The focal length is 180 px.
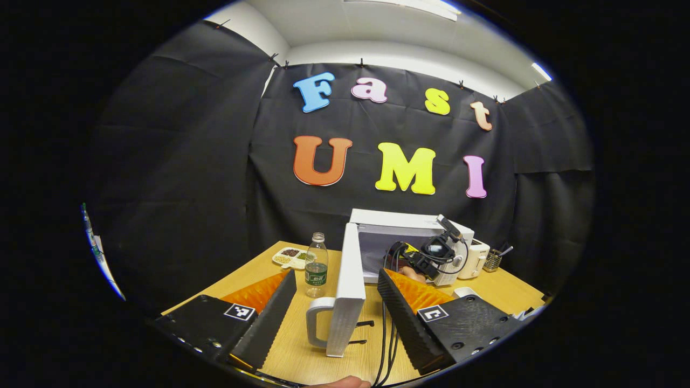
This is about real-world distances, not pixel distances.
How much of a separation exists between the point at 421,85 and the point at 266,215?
4.644ft

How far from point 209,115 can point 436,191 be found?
130.3 centimetres

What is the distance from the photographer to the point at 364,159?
3.006 ft

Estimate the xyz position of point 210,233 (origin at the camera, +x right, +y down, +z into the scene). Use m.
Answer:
(-0.649, 0.204, 0.642)

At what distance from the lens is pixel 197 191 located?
0.570m

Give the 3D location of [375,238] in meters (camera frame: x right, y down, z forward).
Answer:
(0.124, 0.187, 0.637)

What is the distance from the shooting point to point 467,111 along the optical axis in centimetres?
86.3

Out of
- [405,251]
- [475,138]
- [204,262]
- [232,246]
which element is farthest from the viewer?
[475,138]

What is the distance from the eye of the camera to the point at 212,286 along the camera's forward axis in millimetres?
313

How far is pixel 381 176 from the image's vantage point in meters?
0.920

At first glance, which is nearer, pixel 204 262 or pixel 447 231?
pixel 447 231

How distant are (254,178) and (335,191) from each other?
1.545 feet

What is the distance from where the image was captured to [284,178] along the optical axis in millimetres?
895

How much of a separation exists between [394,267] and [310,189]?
0.653 meters

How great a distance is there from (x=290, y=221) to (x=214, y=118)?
0.744 meters

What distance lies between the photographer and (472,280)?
470mm

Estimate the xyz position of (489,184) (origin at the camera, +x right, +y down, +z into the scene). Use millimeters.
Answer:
(1009, -96, 865)

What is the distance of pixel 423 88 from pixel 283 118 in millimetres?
976

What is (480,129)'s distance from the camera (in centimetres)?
85.6

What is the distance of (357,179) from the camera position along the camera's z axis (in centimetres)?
91.7

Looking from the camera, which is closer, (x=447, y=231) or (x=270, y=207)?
(x=447, y=231)

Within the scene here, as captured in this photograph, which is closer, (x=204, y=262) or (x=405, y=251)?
(x=405, y=251)

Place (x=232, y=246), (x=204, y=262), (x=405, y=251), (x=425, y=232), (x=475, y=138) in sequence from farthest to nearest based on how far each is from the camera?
1. (x=475, y=138)
2. (x=232, y=246)
3. (x=204, y=262)
4. (x=425, y=232)
5. (x=405, y=251)
